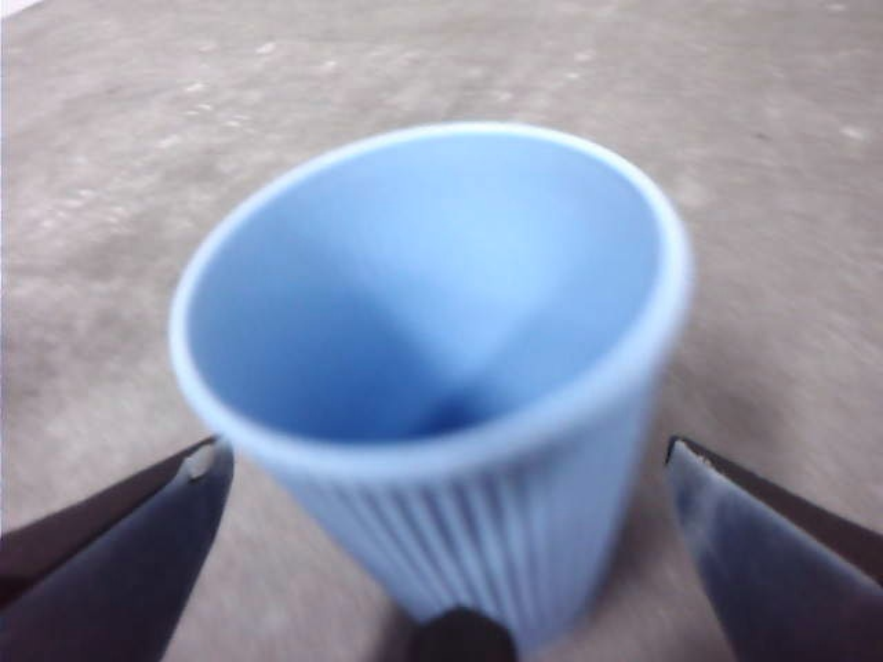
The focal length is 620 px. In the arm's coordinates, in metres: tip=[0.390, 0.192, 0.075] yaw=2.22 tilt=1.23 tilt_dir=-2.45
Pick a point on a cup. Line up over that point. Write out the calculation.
Cup: at (455, 415)
Going straight down, the gripper lands at: (474, 575)
Gap right in the image ~ 0.000 m
Gap up in the image ~ 0.020 m
Image right, in the arm's axes = (cos(yaw), sin(yaw)) = (cos(2.22), sin(2.22)) = (-0.605, 0.797)
Image up, in the arm's axes = (-sin(yaw), cos(yaw)) = (-0.797, -0.605)
Move = gap right * image right + gap up * image up = 0.000 * (-0.605, 0.797) + 0.020 * (-0.797, -0.605) = (-0.016, -0.012) m
Goal = tip + move = (0.390, 0.192) + (-0.016, -0.012) = (0.374, 0.180) m
Length of the move = sqrt((-0.016)**2 + (-0.012)**2) = 0.02000 m
Lined up before moving (within 0.02 m)? 0.02000 >= 0.02, so no
